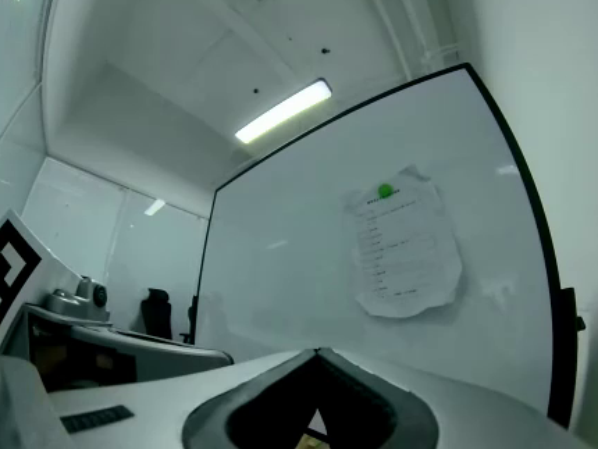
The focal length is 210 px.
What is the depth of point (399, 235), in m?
0.407
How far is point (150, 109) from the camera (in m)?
2.372
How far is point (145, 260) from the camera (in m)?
2.361
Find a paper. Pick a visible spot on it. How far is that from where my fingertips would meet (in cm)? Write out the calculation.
Where the fingertips would meet: at (305, 346), depth ≈ 10.7 cm
Paper: at (402, 245), depth ≈ 39.9 cm
Ahead = object depth - fingertip depth = 39.9 - 10.7 = 29.2 cm
Right of the fingertips ≈ 17.3 cm
Down from the fingertips ≈ -5.8 cm
Total distance = sqrt(ahead^2 + right^2 + down^2) = sqrt(29.2^2 + 17.3^2 + (-5.8)^2) = 34.4 cm
